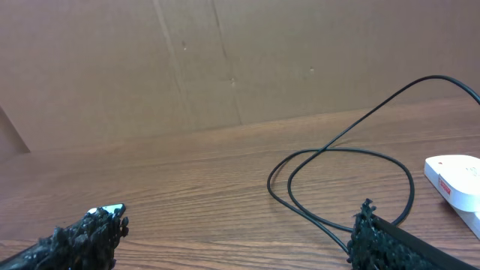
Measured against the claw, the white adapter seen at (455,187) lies right.
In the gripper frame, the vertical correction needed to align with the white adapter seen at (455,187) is 83 millimetres down.
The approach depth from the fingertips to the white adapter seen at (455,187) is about 135 millimetres.
